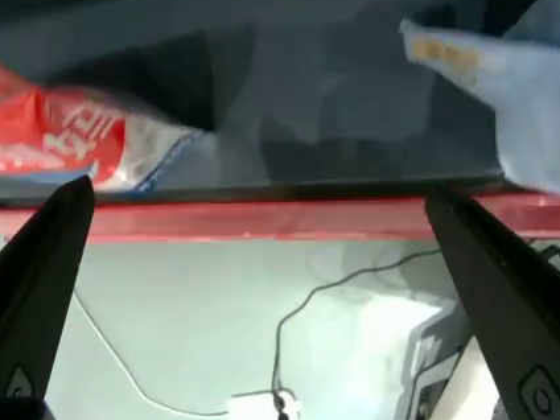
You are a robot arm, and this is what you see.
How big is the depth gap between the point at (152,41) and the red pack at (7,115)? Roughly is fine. 14 cm
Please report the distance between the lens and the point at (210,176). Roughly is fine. 25 cm
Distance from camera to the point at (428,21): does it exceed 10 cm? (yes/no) Yes
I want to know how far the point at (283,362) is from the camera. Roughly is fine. 116 cm
